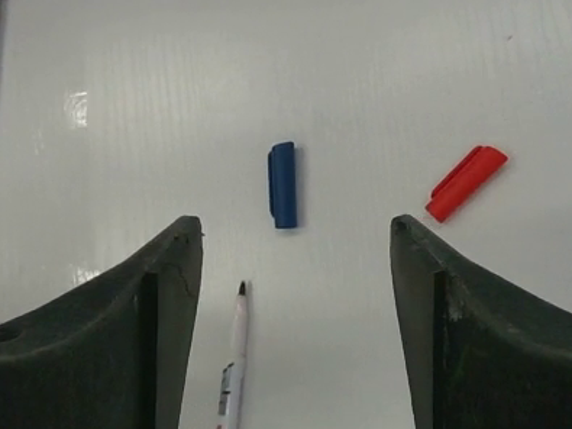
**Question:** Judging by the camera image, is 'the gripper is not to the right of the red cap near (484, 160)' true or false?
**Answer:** true

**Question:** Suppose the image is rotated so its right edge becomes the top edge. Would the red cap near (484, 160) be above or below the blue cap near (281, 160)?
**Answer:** above

